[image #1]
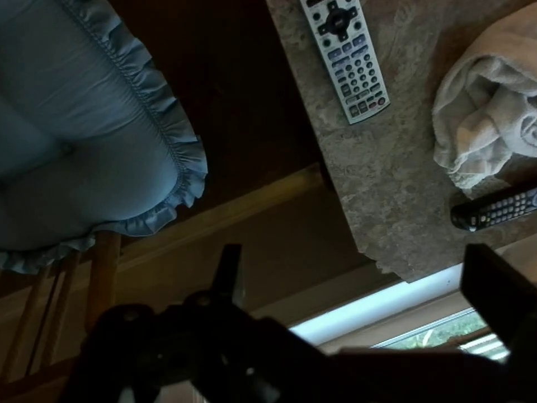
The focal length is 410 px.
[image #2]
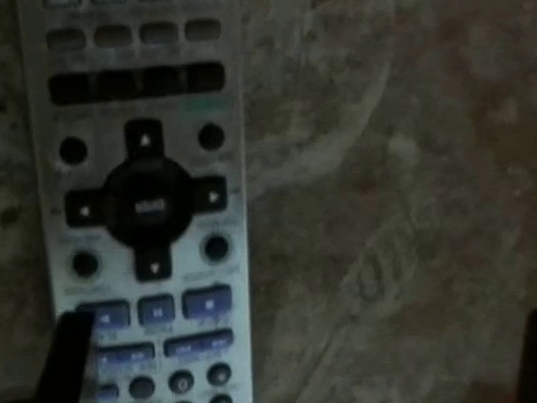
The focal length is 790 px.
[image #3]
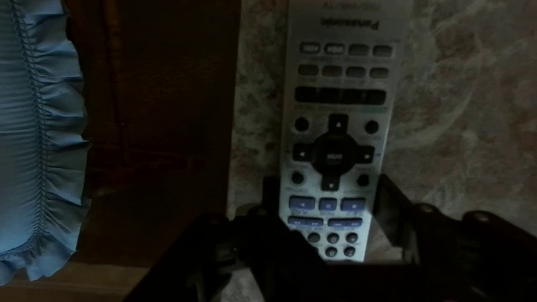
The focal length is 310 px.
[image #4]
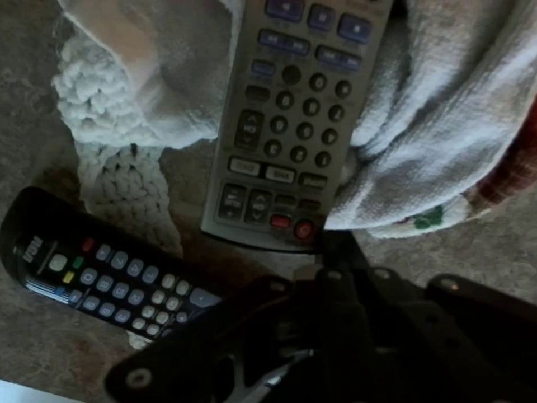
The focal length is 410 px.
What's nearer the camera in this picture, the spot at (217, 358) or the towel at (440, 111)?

spot at (217, 358)

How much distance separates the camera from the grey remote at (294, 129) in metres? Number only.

0.149

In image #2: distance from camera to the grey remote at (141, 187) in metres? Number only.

0.177

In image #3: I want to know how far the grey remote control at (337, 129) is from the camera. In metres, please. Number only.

0.143

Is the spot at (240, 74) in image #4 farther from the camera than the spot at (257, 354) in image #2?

no

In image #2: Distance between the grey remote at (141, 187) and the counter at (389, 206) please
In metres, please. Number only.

0.079

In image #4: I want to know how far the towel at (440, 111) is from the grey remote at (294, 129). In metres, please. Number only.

0.059

